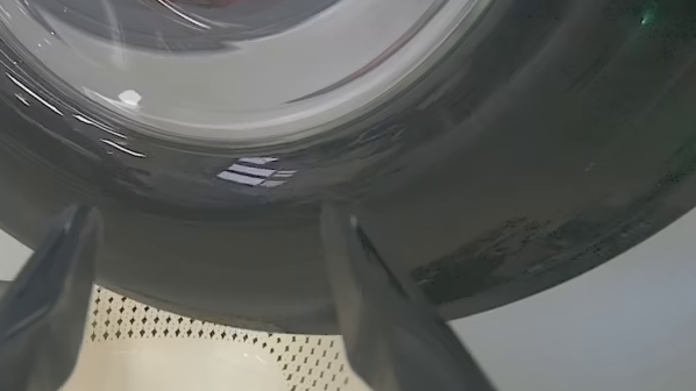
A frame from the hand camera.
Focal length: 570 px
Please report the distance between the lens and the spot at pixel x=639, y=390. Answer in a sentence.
The camera is 87.9 centimeters from the spot at pixel x=639, y=390.
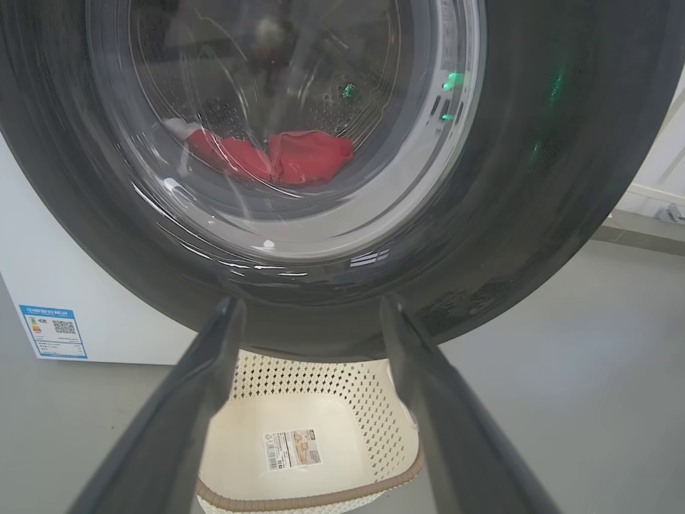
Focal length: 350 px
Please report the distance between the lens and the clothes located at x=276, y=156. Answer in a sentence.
The camera is 45.2 centimeters from the clothes located at x=276, y=156.
